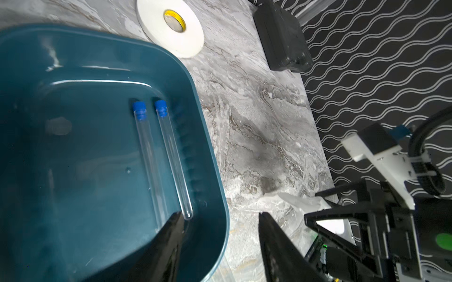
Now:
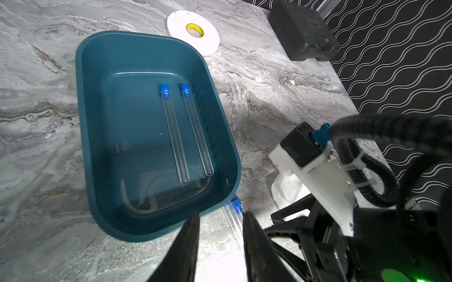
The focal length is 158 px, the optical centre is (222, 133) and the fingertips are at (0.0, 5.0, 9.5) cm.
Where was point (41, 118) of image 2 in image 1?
out of view
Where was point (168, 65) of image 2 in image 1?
[140, 73]
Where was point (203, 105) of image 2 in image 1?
[185, 132]
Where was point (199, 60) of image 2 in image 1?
[186, 78]
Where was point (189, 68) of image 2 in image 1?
[170, 82]
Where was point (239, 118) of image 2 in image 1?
[221, 140]
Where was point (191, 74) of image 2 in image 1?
[171, 89]
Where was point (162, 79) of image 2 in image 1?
[130, 90]
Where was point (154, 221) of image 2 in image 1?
out of view
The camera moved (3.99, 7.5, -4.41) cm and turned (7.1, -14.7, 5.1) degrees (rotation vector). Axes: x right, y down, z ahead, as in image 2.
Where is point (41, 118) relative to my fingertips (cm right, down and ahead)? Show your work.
Match in image 1: out of view, so can't triangulate
Depth by eye ≈ 19.6 cm
Right of the camera ≈ -22.5 cm
Down from the camera ≈ -1.7 cm
Offset = (right, down, depth) - fingertips = (-22.5, -1.7, 19.6) - (0.0, 5.0, 9.5) = (-22.5, -6.7, 10.1) cm
If I closed now, would that point be between the fingertips? no
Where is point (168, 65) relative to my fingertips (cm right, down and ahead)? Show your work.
Match in image 1: (140, 73)
Lens distortion: small
With the camera's turn undone = (140, 73) rotated by (-7.1, 14.7, -5.1) degrees = (185, 104)
Disparity in y = 104 - 65 = 39 px
Pixels from centre = 104 - 133 = -29 px
Depth = (focal length · move down - pixels from centre · move ahead) / disparity = (158 · 7.5 - (-29) · (-4.41)) / 39 = (1185 - 127.89) / 39 = 1057.11 / 39 = 27.1 cm
Right of the camera ≈ -9.3 cm
Down from the camera ≈ -11.0 cm
Offset = (right, down, depth) - fingertips = (-9.3, -11.0, 27.1) - (0.0, 5.0, 9.5) = (-9.3, -16.0, 17.6) cm
If I closed now, would that point be between the fingertips? no
